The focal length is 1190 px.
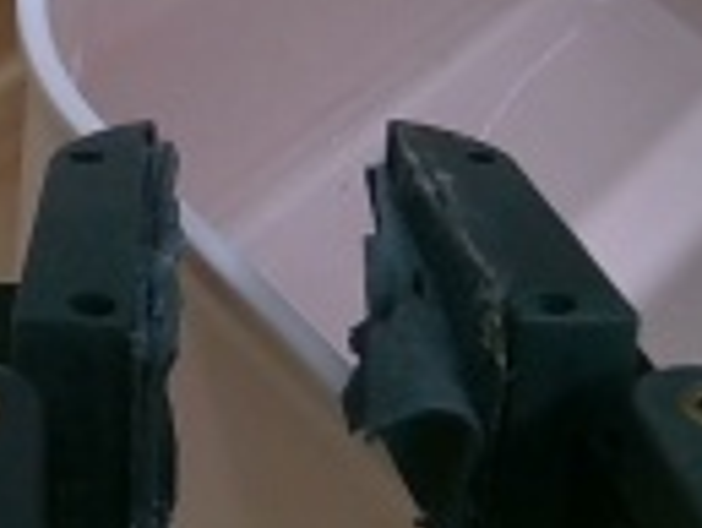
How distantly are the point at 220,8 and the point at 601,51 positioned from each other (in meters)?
0.16

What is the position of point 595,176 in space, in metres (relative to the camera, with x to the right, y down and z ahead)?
(0.056, -0.021, 0.290)

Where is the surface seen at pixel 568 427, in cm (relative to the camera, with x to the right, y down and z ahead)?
(1.4, 1.0, 8.0)

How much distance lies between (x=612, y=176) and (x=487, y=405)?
21.9 cm

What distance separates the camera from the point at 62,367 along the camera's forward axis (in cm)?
7.4

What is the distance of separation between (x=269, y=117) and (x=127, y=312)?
6.03 inches

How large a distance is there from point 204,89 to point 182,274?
95mm

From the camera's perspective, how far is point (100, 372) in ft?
0.24

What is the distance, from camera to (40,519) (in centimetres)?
6.1

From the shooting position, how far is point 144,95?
0.17 meters

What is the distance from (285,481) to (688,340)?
0.594 ft

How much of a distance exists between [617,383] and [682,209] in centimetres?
22.2

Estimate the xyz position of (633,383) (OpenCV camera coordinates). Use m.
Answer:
(0.017, 0.007, 0.077)

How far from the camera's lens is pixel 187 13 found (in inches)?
6.39

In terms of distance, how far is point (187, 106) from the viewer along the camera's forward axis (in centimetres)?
18.7

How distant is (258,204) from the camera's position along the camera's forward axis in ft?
0.84

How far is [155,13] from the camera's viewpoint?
6.02 inches

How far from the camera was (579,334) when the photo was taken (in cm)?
7.8
